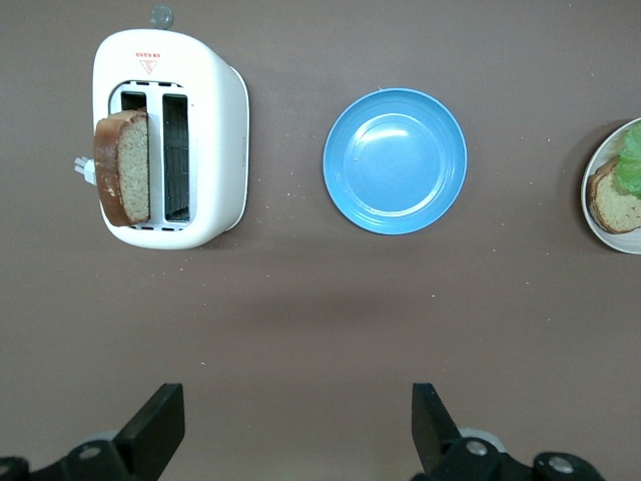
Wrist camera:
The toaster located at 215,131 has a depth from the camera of 397mm.
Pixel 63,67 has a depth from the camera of 523mm.
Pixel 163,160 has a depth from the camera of 401mm.
